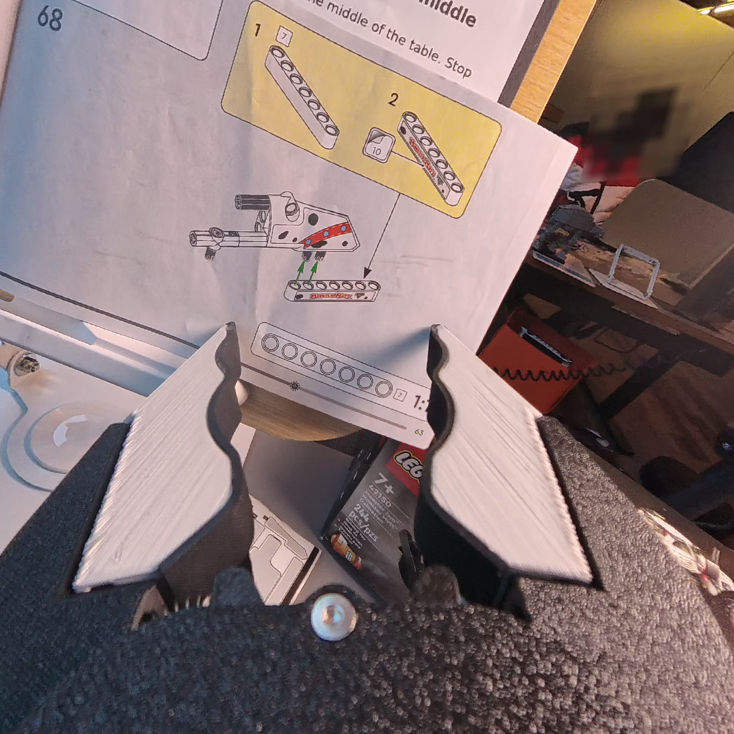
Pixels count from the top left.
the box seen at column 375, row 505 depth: 24 centimeters
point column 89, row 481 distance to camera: 7 centimeters
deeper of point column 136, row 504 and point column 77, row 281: point column 77, row 281
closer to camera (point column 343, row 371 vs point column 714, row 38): point column 343, row 371
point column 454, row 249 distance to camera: 14 centimeters
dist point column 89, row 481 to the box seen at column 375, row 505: 19 centimeters
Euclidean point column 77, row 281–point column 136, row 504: 10 centimeters
